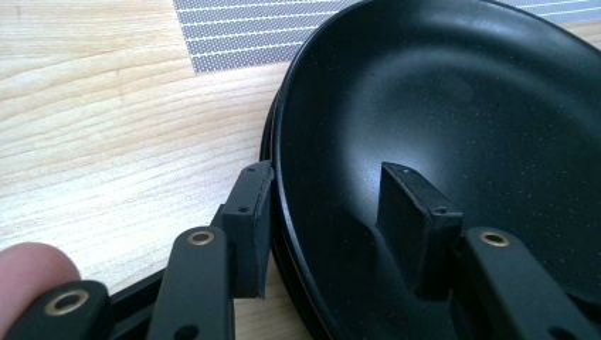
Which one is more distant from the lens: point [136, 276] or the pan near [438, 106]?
My answer is the pan near [438, 106].
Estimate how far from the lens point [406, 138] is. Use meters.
Somewhere near 0.147 m.
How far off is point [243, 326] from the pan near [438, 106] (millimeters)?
Somewhere around 141 mm.
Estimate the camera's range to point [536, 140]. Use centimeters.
Around 16.6 cm.
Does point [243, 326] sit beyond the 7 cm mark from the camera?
yes
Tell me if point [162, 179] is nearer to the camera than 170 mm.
yes
